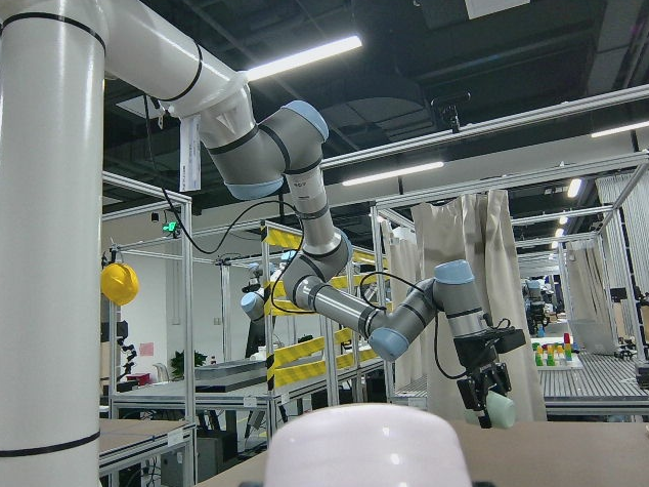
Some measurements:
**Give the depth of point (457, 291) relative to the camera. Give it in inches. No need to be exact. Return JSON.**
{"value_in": 38}

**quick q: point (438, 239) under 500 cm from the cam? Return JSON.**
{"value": true}

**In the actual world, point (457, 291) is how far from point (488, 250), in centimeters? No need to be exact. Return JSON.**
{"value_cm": 114}

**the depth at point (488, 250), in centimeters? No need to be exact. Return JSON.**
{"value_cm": 201}

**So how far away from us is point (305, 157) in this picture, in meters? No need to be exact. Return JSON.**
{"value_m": 1.05}

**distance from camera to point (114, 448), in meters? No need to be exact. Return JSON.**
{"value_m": 1.57}

